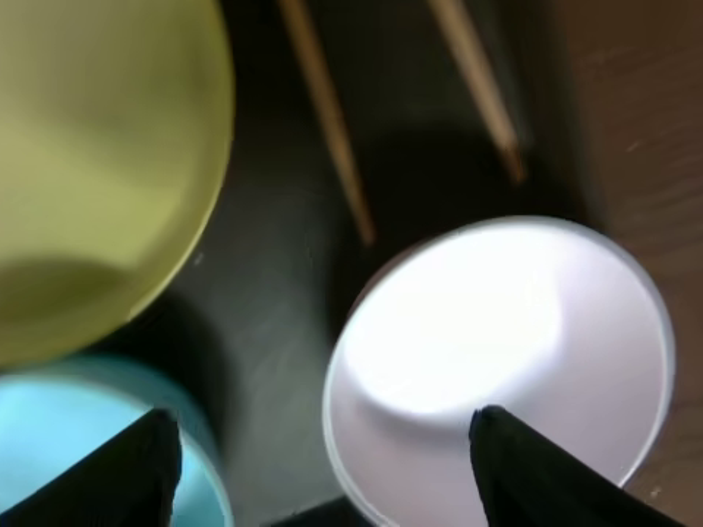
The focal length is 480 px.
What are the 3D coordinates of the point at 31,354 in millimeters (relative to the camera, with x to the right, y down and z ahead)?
(-113, 32, 160)

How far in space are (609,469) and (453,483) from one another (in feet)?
0.18

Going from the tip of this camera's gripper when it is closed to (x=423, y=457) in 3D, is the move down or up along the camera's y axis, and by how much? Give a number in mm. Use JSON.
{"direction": "down", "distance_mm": 43}

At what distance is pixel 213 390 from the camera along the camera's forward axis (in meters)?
0.19

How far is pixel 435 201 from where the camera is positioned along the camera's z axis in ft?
0.61

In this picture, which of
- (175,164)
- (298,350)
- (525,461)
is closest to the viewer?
(525,461)

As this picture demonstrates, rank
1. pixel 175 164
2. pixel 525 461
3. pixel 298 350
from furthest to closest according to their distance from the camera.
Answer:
1. pixel 298 350
2. pixel 175 164
3. pixel 525 461

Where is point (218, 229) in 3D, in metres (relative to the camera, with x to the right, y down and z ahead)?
(-0.050, -0.013, 0.177)

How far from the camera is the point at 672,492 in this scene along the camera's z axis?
0.24 m

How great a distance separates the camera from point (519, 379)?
0.668 feet

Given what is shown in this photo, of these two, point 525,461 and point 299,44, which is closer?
point 525,461

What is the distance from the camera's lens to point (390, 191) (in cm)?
18.4

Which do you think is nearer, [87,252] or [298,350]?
[87,252]

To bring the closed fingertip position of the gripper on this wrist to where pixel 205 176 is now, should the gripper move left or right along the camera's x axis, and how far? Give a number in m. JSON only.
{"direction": "left", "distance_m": 0.043}

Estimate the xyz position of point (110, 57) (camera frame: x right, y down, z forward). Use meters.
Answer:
(-0.083, -0.071, 0.158)

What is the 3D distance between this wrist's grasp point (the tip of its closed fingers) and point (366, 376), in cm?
9.2

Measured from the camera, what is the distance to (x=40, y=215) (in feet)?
0.54

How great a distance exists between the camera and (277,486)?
0.20m

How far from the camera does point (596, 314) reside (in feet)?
0.58

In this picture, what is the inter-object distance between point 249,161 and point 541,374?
14.5cm

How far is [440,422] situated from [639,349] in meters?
0.08

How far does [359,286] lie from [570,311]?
81mm

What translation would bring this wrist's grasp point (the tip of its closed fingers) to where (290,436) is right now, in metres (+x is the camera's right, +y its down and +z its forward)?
(-0.019, 0.040, 0.105)

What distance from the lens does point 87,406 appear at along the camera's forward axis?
0.18m

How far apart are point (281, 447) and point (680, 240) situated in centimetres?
19.0

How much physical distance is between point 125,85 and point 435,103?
111 mm

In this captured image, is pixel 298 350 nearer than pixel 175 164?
No
